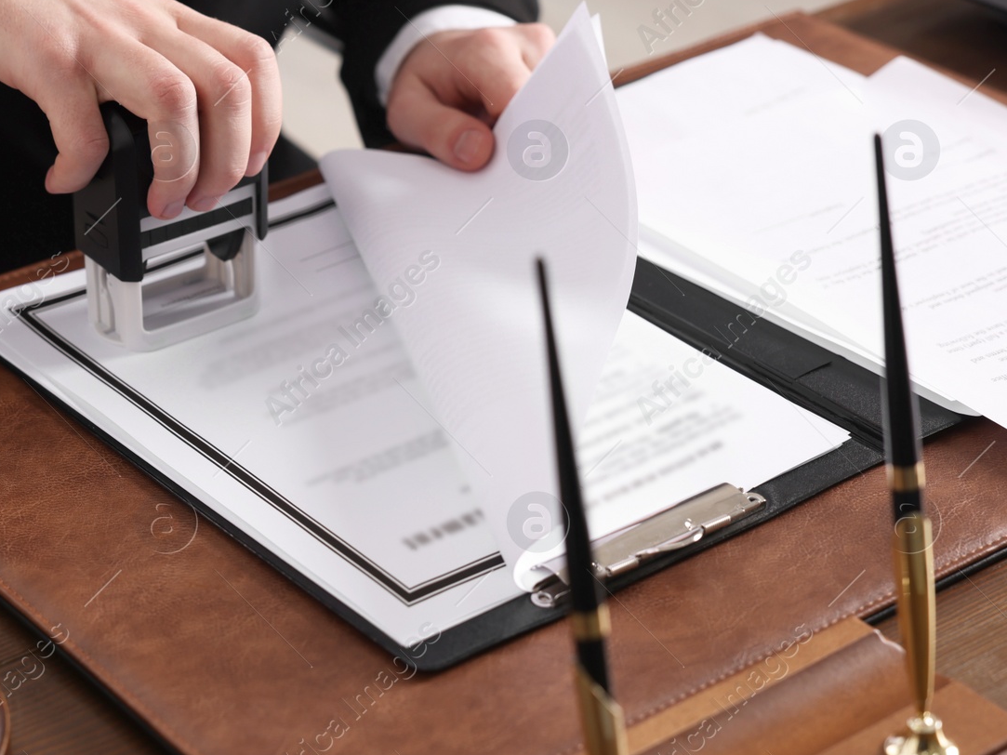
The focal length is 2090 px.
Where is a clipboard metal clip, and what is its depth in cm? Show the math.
Pixel: (656, 537)
Edge pixels: (528, 597), (758, 493)
Size in the image = √((758 − 528)² + (597 − 493)²) = 252 px
Physical size ≈ 8.0 cm
Depth = focal length × physical size / size in the image = 2090 × 8.0 / 252 = 66.3 cm
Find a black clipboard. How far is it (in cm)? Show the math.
Pixel: (683, 520)
Edge pixels: (282, 572), (959, 416)
Size in the image = √((959 − 282)² + (572 − 416)²) = 695 px
Physical size ≈ 23.5 cm
Depth = focal length × physical size / size in the image = 2090 × 23.5 / 695 = 70.7 cm
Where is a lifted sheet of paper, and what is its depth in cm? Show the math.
Pixel: (496, 267)
Edge pixels: (518, 575), (580, 7)
Size in the image = √((580 − 518)² + (575 − 7)²) = 571 px
Physical size ≈ 20.7 cm
Depth = focal length × physical size / size in the image = 2090 × 20.7 / 571 = 75.8 cm
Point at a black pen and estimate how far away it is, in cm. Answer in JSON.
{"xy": [907, 513], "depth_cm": 59.3}
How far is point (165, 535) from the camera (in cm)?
67.1
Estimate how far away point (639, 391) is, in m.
0.733
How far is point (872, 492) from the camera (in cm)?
68.6
